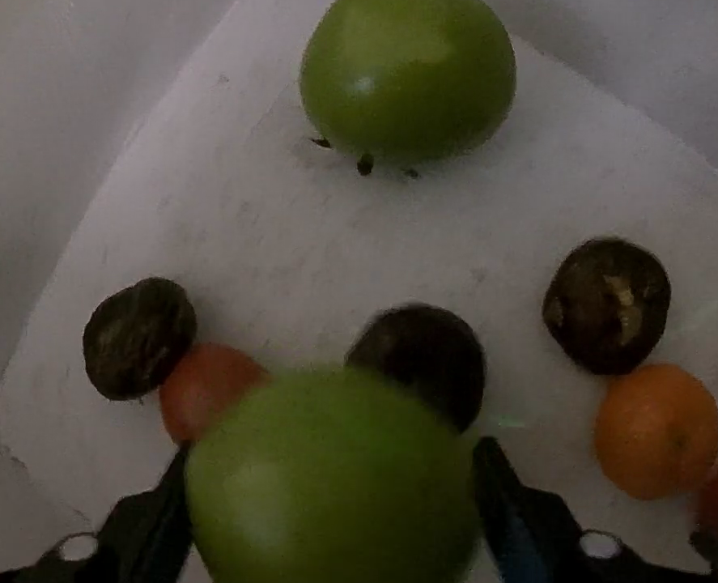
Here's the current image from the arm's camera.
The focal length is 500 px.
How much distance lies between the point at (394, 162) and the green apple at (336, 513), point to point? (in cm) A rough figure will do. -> 10
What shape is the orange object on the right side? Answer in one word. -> Round
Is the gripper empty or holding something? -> The gripper is holding something between its fingers.
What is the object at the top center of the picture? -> It is a round green fruit that looks like an unripe tomato.
